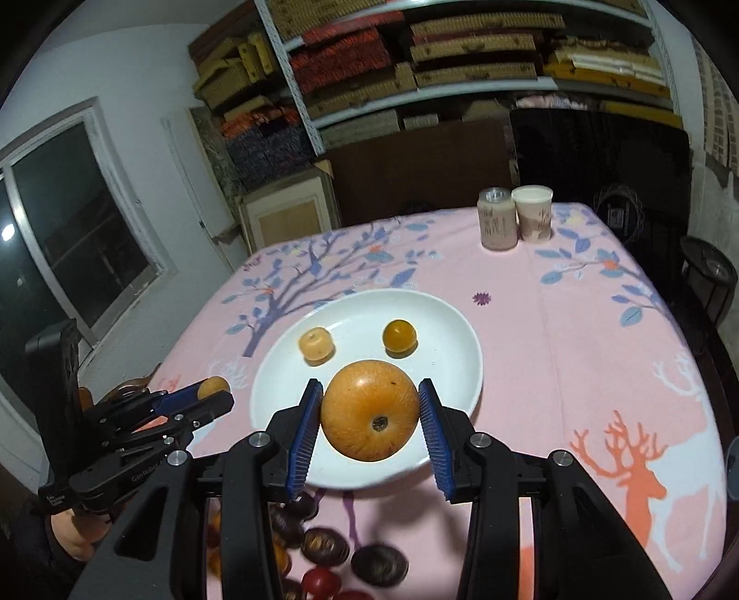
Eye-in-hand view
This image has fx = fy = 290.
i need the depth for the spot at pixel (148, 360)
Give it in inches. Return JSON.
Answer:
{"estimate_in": 42.6}
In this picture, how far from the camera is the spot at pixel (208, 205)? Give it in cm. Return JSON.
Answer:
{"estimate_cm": 137.5}
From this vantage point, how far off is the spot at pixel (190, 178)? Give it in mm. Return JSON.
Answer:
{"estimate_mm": 1220}
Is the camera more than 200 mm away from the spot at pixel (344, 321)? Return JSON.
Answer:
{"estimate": true}
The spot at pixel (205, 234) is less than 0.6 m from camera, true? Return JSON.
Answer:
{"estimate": false}
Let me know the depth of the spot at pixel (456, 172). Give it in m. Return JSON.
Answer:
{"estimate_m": 1.122}
